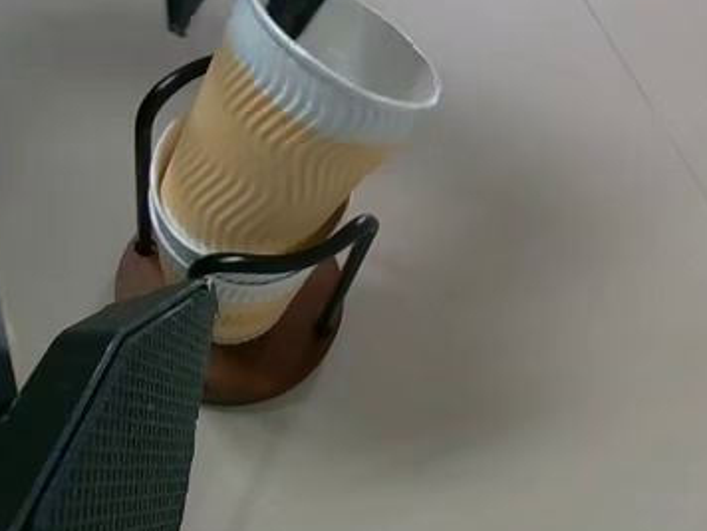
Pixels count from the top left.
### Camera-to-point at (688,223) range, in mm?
About 457 millimetres.

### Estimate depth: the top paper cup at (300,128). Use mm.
About 230 millimetres.

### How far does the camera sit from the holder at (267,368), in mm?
About 355 millimetres.

